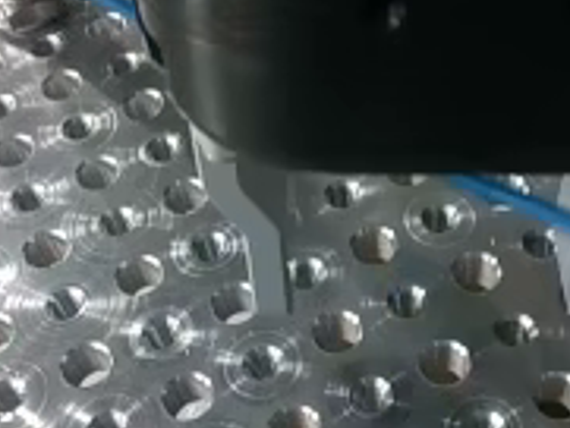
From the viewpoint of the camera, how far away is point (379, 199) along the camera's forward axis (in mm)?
187

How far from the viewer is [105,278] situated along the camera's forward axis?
184 millimetres

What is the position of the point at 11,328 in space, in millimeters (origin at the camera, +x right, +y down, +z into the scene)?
(-50, 21, 180)

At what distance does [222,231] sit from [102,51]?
0.200 feet

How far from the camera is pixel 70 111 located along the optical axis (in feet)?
0.70

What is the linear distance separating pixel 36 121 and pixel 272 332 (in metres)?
0.08

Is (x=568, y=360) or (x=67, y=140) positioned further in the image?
(x=67, y=140)

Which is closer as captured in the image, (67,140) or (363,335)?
(363,335)

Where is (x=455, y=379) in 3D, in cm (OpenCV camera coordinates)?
(2.9, 2.9, 16.3)

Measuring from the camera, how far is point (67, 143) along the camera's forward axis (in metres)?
0.21

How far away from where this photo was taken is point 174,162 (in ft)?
0.66

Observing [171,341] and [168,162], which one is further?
[168,162]

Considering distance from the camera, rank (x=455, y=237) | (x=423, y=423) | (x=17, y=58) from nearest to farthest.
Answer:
(x=423, y=423) < (x=455, y=237) < (x=17, y=58)

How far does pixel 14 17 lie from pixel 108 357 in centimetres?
9.4

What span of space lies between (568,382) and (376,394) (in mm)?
33

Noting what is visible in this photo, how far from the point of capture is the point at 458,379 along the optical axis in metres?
0.16

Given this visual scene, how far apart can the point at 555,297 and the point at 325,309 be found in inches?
1.64

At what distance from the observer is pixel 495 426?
155 millimetres

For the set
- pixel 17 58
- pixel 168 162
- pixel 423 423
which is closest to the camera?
pixel 423 423

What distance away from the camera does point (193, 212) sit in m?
0.19

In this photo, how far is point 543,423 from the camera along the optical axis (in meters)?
0.15

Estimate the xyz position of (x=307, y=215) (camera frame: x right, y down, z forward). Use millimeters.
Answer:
(4, 0, 187)
